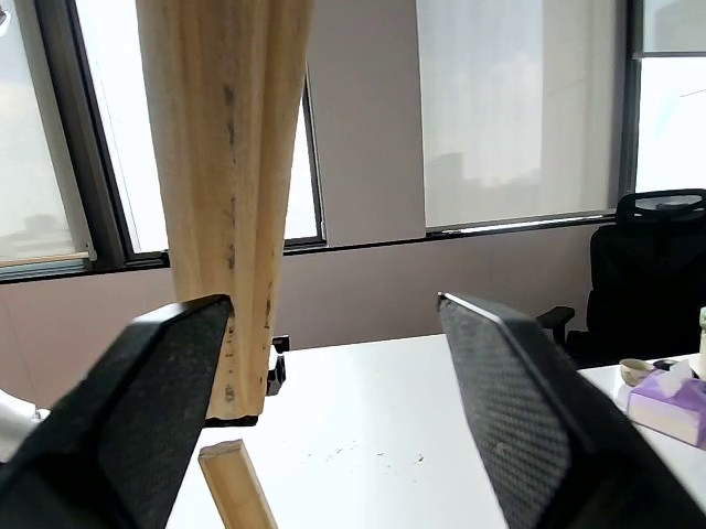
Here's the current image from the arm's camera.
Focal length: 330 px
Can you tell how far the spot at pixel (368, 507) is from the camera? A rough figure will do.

18 in

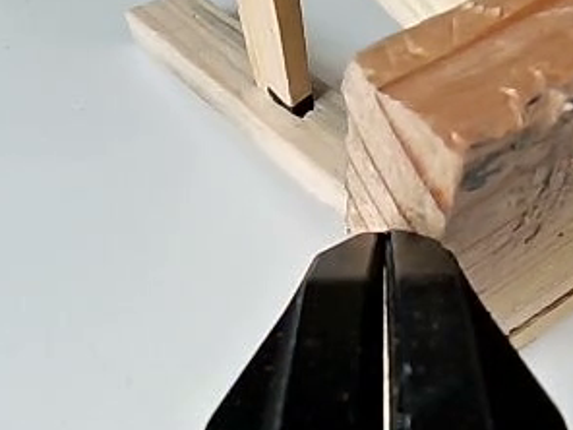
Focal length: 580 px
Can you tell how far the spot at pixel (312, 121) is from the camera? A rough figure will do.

9 in

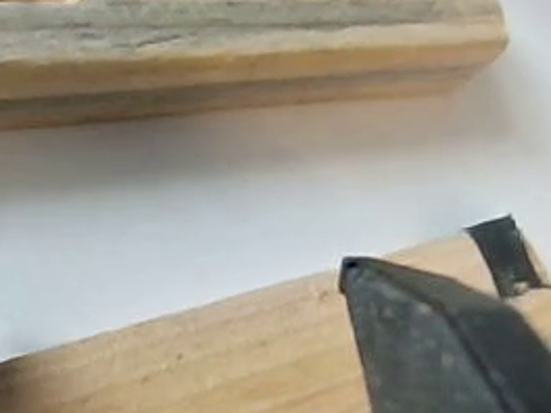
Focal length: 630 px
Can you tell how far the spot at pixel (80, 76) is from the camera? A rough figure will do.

4 in

